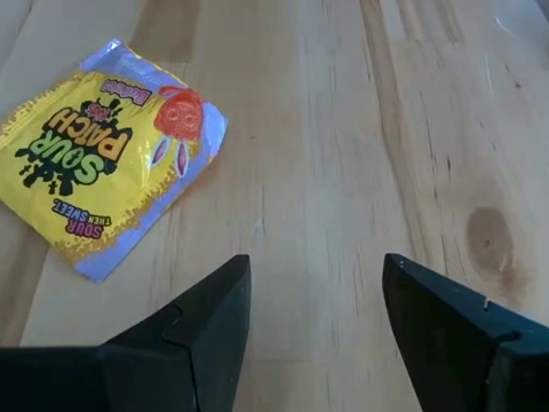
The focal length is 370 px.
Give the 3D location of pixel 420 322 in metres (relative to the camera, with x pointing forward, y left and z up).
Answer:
(0.082, -0.032, -0.026)

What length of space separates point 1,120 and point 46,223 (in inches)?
2.39

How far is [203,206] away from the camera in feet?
0.445

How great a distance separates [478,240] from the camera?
0.130 metres

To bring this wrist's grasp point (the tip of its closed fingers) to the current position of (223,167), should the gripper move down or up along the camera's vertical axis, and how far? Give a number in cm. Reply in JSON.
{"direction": "up", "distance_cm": 3.3}

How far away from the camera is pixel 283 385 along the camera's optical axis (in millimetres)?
108

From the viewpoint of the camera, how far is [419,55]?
17.5 centimetres

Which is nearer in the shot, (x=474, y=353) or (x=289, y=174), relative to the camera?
(x=474, y=353)

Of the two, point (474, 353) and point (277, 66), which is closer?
point (474, 353)

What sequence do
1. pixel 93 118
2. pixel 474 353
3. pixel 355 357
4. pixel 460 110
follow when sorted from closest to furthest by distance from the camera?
pixel 474 353, pixel 355 357, pixel 93 118, pixel 460 110

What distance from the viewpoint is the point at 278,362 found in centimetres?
11.1

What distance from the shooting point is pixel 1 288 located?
12.1cm

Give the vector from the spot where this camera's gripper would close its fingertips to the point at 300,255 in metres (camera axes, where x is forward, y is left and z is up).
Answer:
(0.018, 0.006, 0.002)

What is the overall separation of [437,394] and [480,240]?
0.239 ft

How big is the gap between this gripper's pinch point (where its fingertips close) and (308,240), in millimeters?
22

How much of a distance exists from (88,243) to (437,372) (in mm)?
107

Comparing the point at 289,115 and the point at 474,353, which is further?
the point at 289,115

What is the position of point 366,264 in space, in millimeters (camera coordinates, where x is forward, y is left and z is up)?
(126, -31, -20)

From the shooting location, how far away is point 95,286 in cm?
12.1

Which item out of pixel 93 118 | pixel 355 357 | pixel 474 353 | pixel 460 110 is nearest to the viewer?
pixel 474 353

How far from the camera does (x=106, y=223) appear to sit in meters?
0.123

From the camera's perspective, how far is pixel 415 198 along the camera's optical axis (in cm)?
13.8

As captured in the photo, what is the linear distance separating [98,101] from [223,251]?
0.243ft

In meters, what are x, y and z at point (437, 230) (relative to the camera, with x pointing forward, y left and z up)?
(0.132, -0.059, -0.009)

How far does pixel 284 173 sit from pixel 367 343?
6.7 cm

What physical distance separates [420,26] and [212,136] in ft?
0.415

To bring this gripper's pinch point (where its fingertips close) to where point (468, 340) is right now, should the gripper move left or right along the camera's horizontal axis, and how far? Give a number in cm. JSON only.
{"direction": "right", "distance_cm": 2.0}
